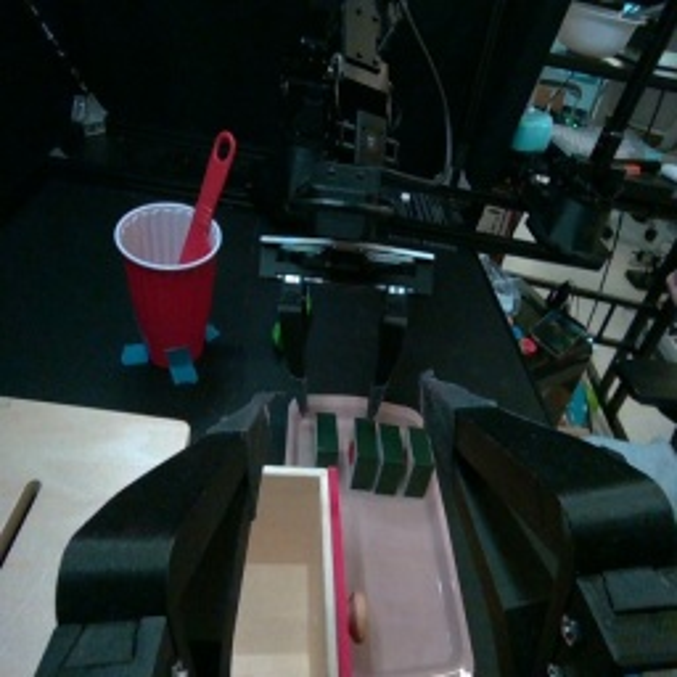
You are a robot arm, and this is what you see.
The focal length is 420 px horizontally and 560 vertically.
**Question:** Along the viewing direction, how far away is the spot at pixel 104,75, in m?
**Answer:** 0.713 m

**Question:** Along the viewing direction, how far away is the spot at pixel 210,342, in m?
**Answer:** 0.458 m

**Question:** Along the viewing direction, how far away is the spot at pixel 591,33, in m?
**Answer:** 0.781 m

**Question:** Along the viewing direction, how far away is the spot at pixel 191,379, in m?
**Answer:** 0.419 m

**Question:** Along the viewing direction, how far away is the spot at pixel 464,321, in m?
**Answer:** 0.559 m

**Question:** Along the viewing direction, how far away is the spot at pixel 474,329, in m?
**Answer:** 0.552 m

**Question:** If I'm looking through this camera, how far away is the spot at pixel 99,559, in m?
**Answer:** 0.070 m

